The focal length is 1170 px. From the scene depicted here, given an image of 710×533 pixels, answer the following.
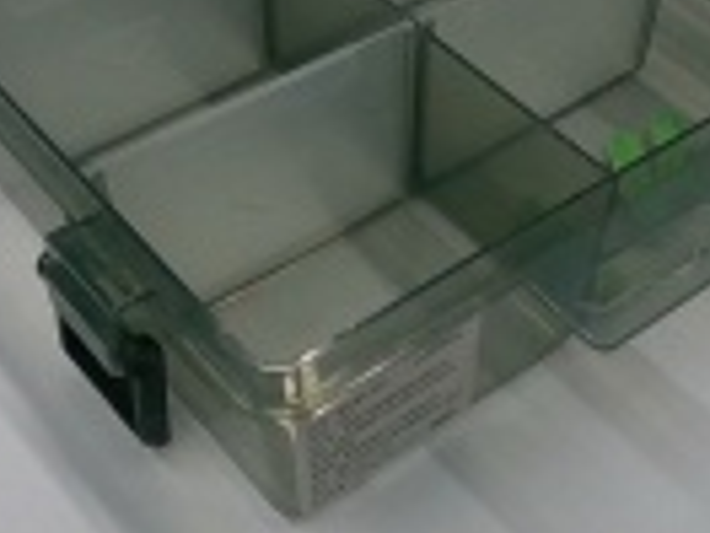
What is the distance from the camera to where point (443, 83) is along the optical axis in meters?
0.205

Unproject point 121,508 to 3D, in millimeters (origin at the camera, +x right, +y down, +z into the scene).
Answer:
(-37, 39, 188)

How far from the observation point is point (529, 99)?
239mm

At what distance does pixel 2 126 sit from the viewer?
0.638 feet

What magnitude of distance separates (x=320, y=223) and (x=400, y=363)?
2.22 inches

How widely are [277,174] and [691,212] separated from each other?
0.070 metres

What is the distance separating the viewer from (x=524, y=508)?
0.186 m

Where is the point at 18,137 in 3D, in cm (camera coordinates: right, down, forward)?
(-5.2, -1.9, 19.0)

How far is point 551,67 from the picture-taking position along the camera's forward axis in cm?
23.6

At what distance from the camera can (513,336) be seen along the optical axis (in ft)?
0.619

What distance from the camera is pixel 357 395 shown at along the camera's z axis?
0.548 feet

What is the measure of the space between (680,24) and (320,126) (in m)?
0.088

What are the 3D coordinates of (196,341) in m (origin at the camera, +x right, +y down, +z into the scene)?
(-0.021, 0.011, 0.163)

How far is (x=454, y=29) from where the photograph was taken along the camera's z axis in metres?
0.211

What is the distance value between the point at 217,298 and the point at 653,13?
10.9 centimetres

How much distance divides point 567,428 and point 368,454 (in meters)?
0.037

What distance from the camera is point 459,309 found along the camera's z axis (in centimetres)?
16.6

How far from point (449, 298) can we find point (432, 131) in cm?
5.9
